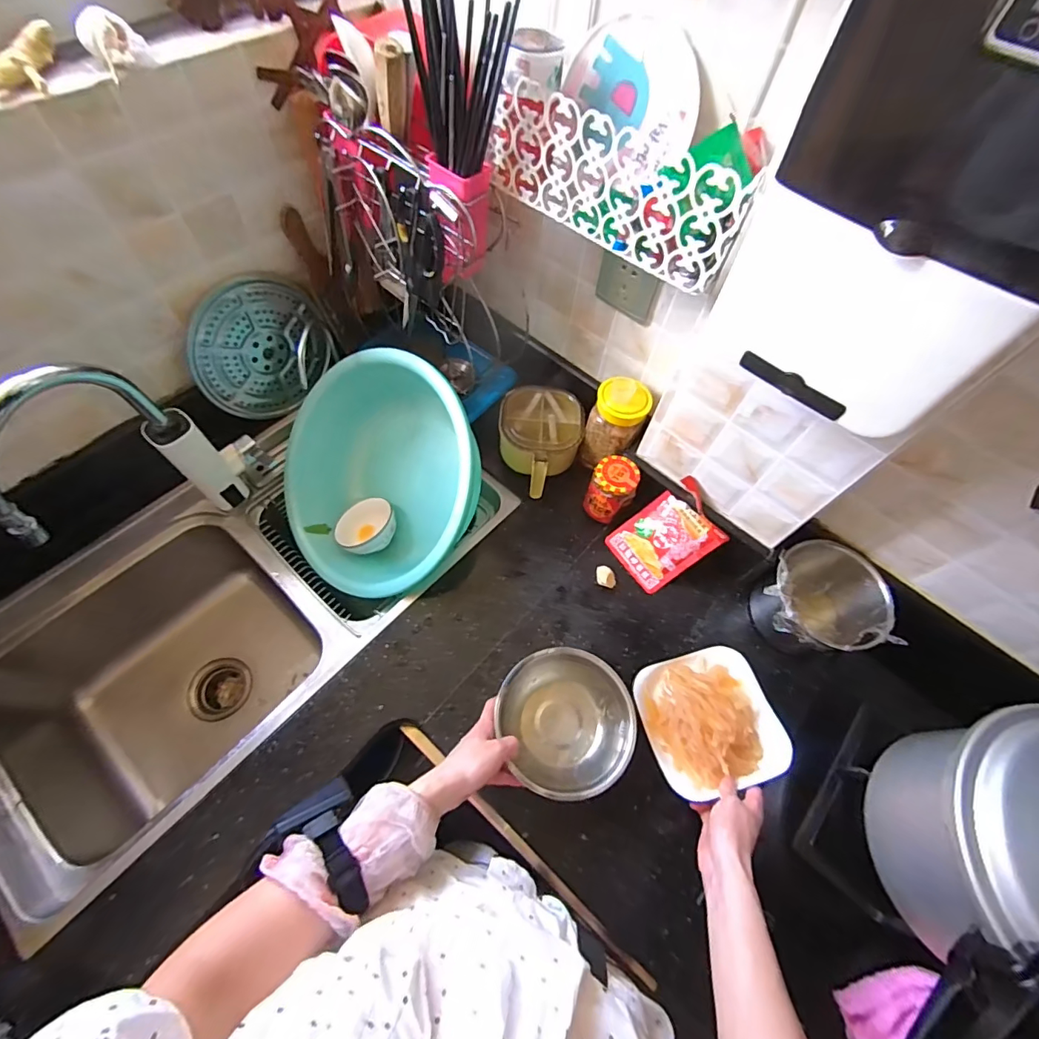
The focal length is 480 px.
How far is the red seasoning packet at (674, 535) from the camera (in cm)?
74.6
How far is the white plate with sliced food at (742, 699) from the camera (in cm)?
64.0
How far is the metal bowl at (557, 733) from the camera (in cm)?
63.1
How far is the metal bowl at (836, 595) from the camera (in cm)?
70.7
